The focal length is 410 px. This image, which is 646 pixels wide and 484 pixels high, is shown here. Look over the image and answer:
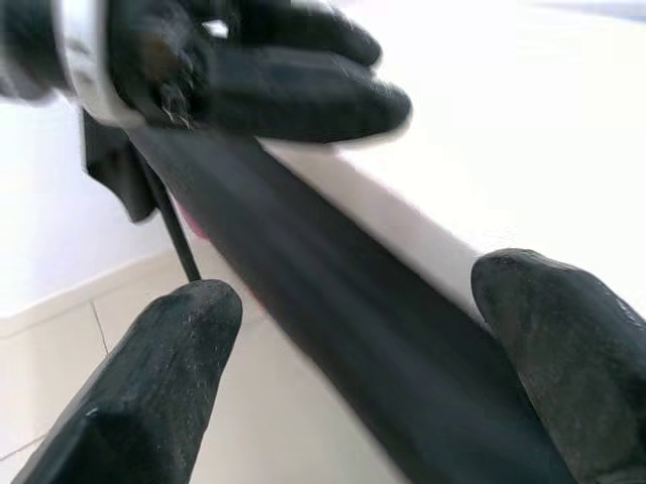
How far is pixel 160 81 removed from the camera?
109mm

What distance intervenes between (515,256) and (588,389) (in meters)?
0.031

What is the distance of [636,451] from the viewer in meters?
0.057

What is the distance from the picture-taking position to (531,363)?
0.079 m

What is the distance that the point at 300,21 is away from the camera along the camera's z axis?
0.557ft

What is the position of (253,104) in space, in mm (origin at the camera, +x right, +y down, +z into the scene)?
(-17, -34, 108)

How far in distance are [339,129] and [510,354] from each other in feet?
0.238

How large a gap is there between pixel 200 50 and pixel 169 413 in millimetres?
85

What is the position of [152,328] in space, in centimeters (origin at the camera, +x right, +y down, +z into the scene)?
(-2.9, 1.7, 7.1)

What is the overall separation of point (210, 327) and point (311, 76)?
0.068 m

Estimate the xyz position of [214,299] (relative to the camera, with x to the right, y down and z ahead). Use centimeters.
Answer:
(-2.2, 1.4, 8.8)

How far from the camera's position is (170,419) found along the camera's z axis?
64 millimetres

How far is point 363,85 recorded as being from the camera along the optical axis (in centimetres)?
11.3

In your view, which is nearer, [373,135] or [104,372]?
[104,372]

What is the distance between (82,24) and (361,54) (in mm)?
107

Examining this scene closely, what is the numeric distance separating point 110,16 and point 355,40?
101 mm

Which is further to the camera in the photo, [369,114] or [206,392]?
[369,114]

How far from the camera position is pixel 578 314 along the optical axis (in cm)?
6.7

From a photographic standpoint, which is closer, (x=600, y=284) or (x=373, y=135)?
(x=600, y=284)

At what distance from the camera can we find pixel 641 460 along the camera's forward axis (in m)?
0.057

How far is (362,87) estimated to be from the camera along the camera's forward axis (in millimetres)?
113
